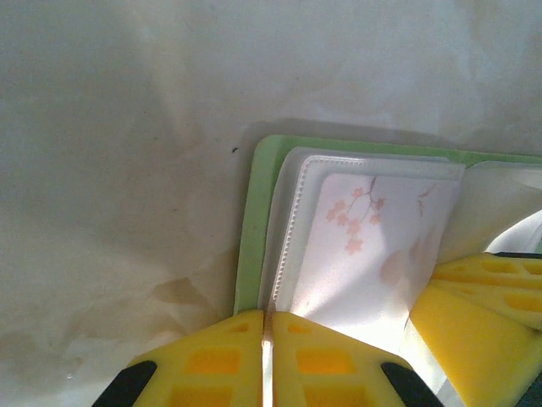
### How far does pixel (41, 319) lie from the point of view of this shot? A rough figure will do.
7 cm

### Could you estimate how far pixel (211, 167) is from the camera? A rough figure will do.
8 cm

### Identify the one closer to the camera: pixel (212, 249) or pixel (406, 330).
pixel (212, 249)

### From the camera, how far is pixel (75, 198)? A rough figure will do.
7 cm

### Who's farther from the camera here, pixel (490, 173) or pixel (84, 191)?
pixel (490, 173)

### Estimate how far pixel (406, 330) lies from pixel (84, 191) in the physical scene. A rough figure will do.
12 cm

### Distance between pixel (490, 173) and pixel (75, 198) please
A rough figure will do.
13 cm

